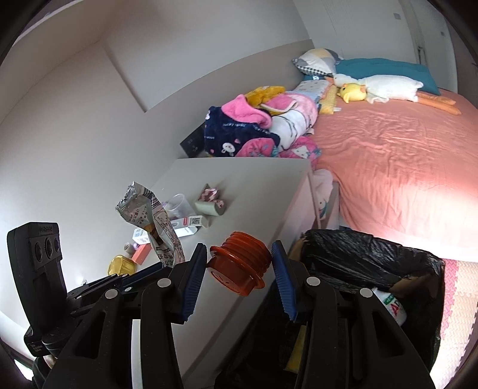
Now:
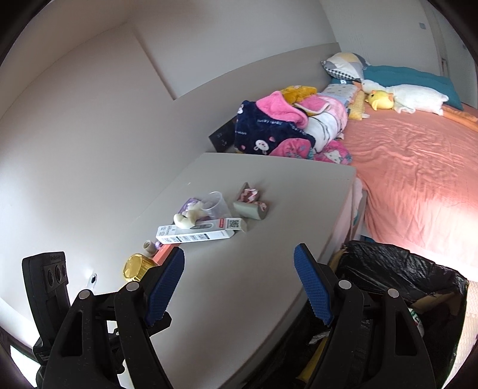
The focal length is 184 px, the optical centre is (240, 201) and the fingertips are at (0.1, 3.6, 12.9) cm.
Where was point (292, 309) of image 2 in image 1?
[248, 297]
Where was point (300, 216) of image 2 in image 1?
[254, 210]
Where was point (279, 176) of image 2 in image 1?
[238, 175]
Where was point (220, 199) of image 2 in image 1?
[182, 200]
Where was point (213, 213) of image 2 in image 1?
[178, 213]
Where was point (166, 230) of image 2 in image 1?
[140, 232]
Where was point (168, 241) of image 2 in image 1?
[143, 242]
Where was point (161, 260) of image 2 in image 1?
[139, 259]
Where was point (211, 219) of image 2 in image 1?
[178, 218]
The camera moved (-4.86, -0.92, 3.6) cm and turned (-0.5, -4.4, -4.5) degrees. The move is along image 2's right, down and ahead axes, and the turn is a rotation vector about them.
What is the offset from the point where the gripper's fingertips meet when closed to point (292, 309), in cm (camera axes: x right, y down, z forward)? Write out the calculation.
Match in image 1: (248, 297)
Lens distortion: too large to triangulate
Depth ≈ 19.5 cm
Right of the camera ≈ 6.6 cm
Down from the camera ≈ 13.6 cm
From the fingertips = (right, down, depth) - fingertips = (6.6, 13.6, 19.5) - (0.1, 3.6, 12.9) = (6.5, 10.0, 6.6) cm
If I closed now, would that point be between the fingertips? no
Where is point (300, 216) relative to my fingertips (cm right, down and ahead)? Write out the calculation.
Match in image 1: (254, 210)
Lens distortion: too large to triangulate
Depth ≈ 28.0 cm
Right of the camera ≈ 9.6 cm
Down from the camera ≈ 2.5 cm
From the fingertips = (right, down, depth) - fingertips = (9.6, 2.5, 28.0) - (0.1, 3.6, 12.9) = (9.5, -1.1, 15.1) cm
If I closed now, would that point be between the fingertips? no
